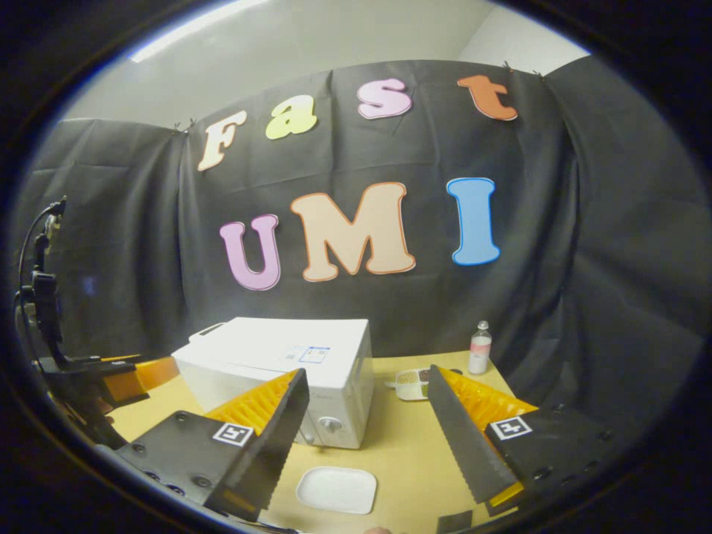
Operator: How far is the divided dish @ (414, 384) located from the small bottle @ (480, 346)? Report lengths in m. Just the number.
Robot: 0.229
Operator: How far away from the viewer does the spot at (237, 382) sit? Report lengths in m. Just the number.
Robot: 0.366
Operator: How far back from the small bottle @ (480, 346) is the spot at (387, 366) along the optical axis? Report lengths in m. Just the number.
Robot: 0.168
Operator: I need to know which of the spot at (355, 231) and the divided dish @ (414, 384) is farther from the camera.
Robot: spot at (355, 231)
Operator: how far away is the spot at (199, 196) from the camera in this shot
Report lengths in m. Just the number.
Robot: 0.831
